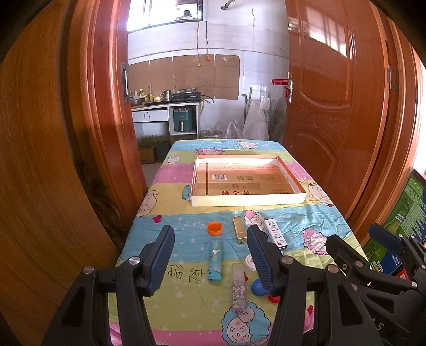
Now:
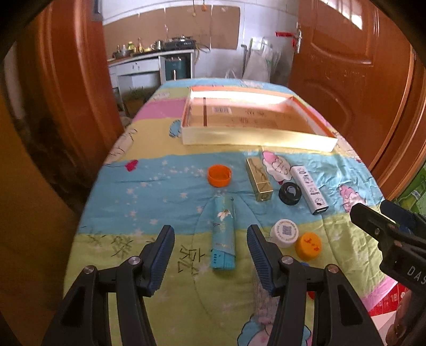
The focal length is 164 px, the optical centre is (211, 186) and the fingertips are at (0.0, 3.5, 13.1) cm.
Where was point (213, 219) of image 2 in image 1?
[210, 253]
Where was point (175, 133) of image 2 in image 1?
[186, 197]
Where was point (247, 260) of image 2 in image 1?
[229, 276]
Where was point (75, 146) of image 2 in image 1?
[118, 202]
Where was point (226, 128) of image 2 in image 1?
[221, 196]
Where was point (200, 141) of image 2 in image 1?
[203, 204]
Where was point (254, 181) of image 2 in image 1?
[236, 232]
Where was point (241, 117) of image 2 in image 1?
[233, 183]
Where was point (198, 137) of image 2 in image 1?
[202, 202]
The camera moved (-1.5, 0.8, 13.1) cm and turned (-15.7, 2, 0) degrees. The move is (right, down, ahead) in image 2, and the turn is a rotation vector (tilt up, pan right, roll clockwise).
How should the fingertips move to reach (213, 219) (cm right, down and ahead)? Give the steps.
In image 1: (210, 253)
Lens distortion: too large to triangulate
Estimated depth ≈ 17.3 cm
Right of the camera = (x - centre x) × depth / focal length = (213 - 211) × 17.3 / 164 = 0.2 cm
Down from the camera = (y - centre y) × depth / focal length = (219 - 186) × 17.3 / 164 = 3.5 cm
From the fingertips = (right, down, depth) - fingertips = (0.2, 3.5, 17.3) - (0.0, 3.5, 13.1) = (0.2, 0.0, 4.2) cm
Between the fingers? no
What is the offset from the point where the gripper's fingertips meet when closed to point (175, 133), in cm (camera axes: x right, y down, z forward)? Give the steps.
In image 1: (186, 197)
Lens distortion: too large to triangulate
Estimated depth ≈ 27.7 cm
Right of the camera ≈ -6.4 cm
Down from the camera ≈ -9.4 cm
From the fingertips = (right, down, depth) - fingertips = (-6.4, -9.4, 27.7) - (0.0, 3.5, 13.1) = (-6.4, -12.9, 14.6) cm
Between the fingers? no
